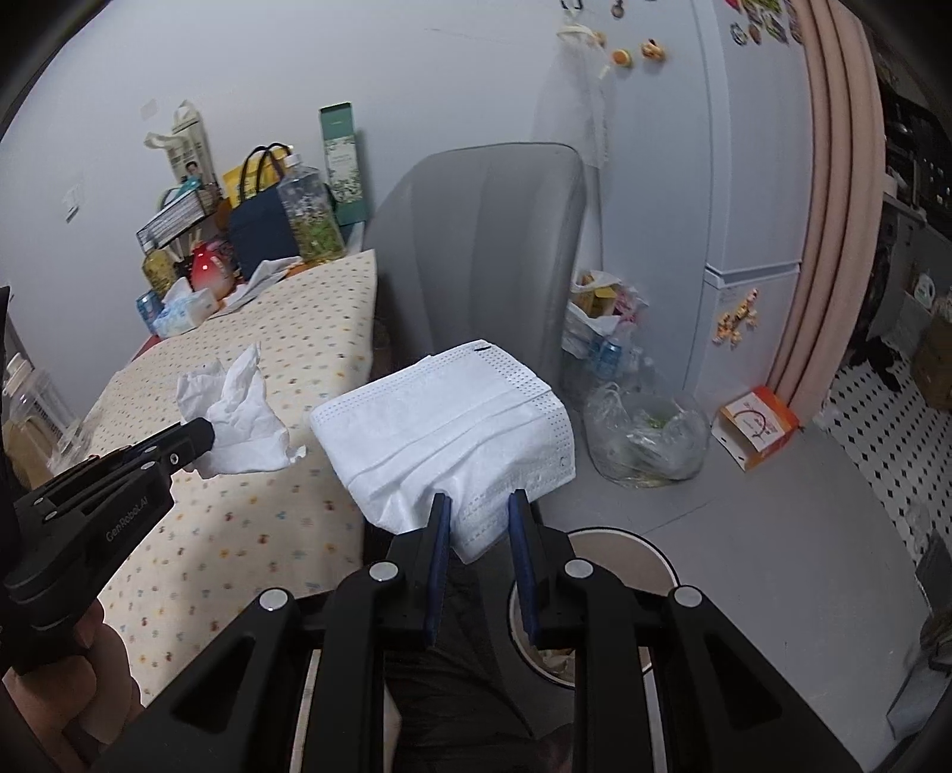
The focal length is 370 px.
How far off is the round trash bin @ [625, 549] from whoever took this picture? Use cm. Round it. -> 49
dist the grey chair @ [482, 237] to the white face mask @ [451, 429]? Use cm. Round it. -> 46
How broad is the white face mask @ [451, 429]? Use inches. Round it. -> 4
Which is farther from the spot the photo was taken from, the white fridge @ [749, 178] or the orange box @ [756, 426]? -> orange box
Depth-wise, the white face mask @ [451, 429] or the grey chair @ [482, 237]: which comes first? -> white face mask
